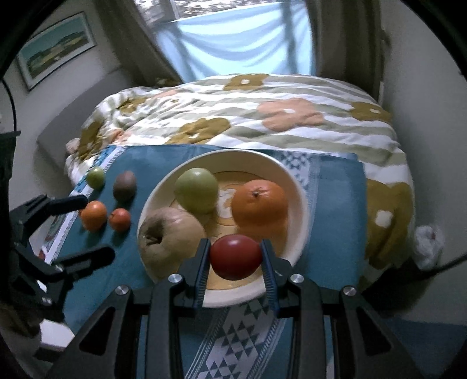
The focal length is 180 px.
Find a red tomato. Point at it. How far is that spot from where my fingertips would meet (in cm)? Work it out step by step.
Where the fingertips would meet: at (235, 248), depth ≈ 12.9 cm
Red tomato: at (235, 256), depth ≈ 9.9 cm
Forward = object depth − fingertip depth = 9.9 − 12.9 = -3.0 cm
Right of the fingertips ≈ 0.0 cm
Down from the fingertips ≈ -0.4 cm
Straight-line distance = √(forward² + right² + down²) = √((-3.0)² + 0.0² + (-0.4)²) = 3.0 cm
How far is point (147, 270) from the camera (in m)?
0.163
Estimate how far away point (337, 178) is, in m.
0.213
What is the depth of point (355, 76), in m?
0.779
